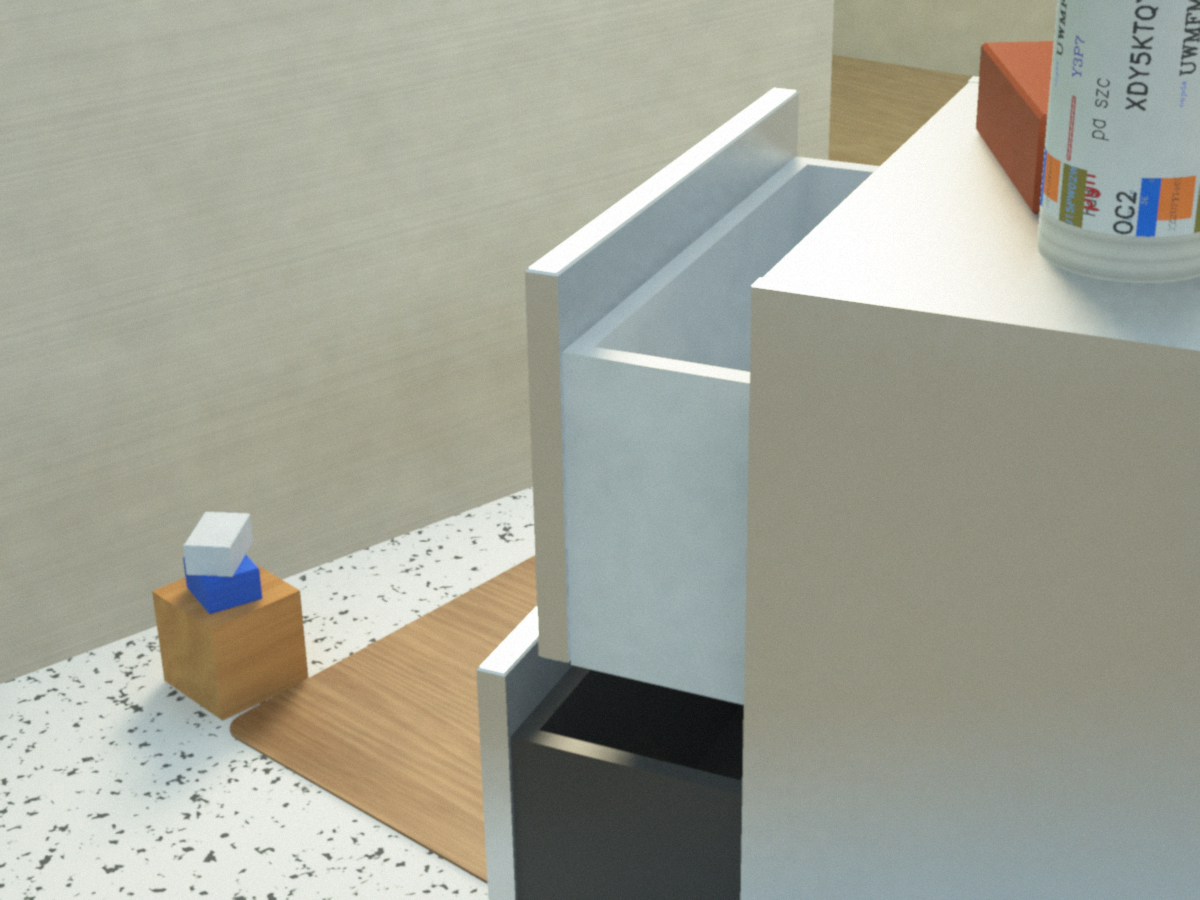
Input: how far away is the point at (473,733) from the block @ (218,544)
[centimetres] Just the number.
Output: 15.7
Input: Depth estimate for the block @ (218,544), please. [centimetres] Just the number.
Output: 96.6
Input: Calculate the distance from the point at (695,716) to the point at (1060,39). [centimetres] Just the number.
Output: 41.3
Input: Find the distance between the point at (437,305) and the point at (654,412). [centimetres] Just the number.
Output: 71.7
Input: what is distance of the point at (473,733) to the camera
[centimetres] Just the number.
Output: 96.8
